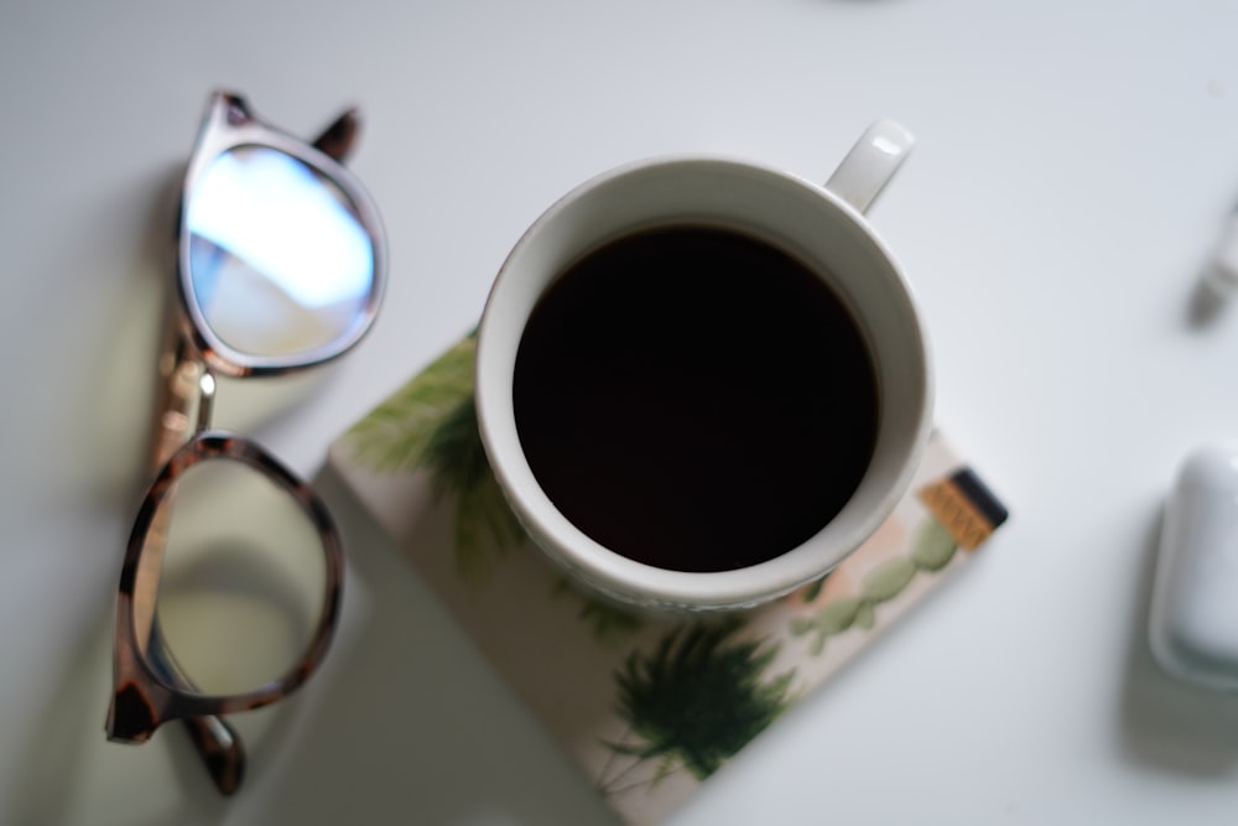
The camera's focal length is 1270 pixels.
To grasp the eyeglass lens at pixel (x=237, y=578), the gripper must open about 52 mm.
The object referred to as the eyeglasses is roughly 148 mm long.
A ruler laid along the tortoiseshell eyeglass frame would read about 144 mm.
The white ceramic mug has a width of 81 mm.
